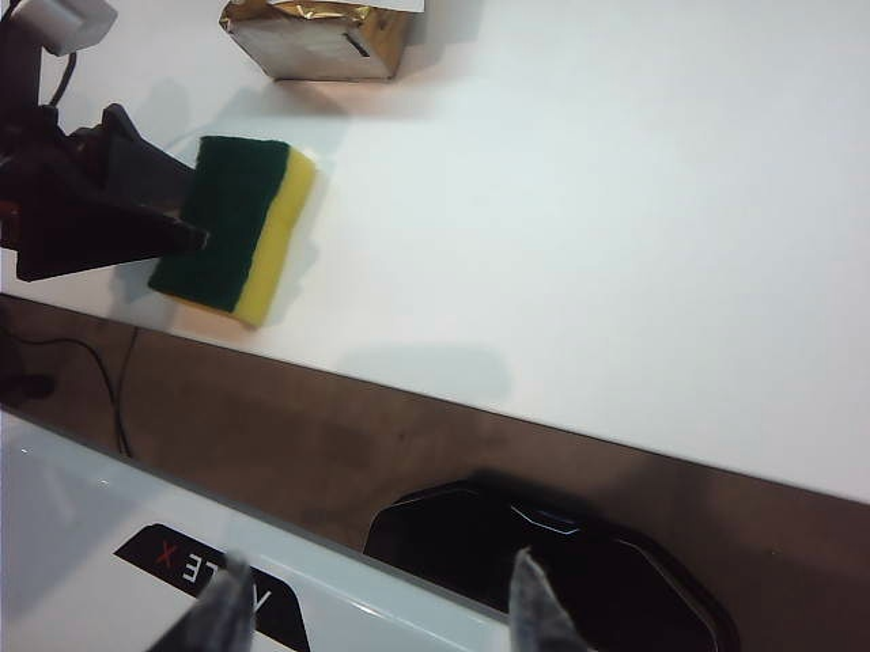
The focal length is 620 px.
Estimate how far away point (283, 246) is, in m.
0.370
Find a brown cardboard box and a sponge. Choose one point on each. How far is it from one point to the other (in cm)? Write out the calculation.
Brown cardboard box: at (343, 41), depth: about 34.2 cm
Sponge: at (252, 184), depth: about 35.9 cm
Difference in the image plane: about 9.3 cm
Depth difference = 35.9 - 34.2 = 1.7 cm
Total distance = sqrt(difference in the image plane^2 + depth difference^2) = sqrt(9.3^2 + 1.7^2) = 9.5 cm
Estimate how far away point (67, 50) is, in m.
0.297
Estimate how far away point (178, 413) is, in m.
1.453
